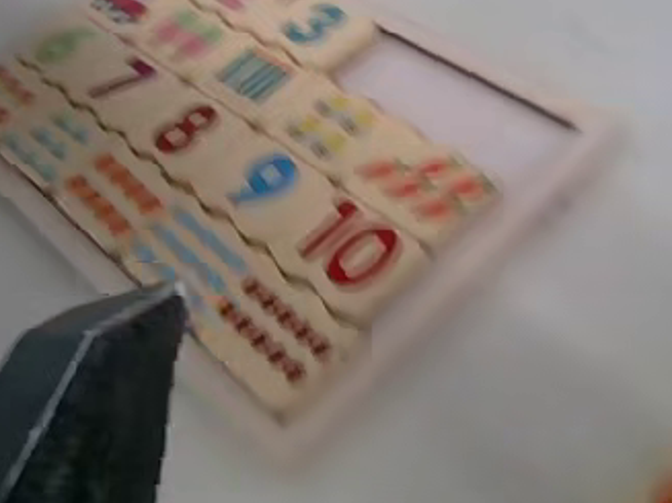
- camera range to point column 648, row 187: 20.7 centimetres
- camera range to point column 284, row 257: 21.3 centimetres
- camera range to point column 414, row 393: 18.7 centimetres
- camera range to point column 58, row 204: 24.6 centimetres
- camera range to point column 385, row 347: 19.4 centimetres
